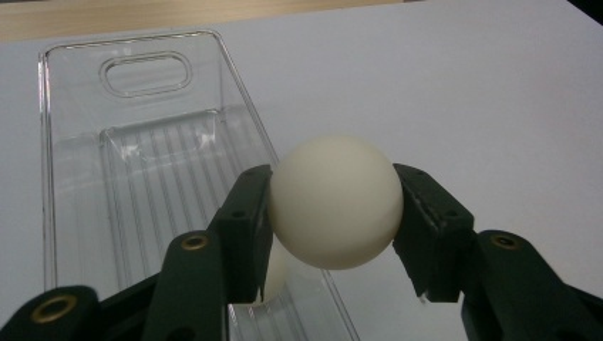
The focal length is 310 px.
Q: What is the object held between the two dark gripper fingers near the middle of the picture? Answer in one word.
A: Ball
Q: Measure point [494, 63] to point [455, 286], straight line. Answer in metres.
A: Straight line: 0.391 m.
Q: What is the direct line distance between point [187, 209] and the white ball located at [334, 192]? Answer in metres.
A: Best guess: 0.167 m.
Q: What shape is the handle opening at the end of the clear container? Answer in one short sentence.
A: It is a long oval with rounded ends.
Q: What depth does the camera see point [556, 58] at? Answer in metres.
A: The depth is 0.394 m.
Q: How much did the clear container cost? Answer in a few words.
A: Can't tell from the photo.
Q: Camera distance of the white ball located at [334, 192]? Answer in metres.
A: 0.071 m from the camera.
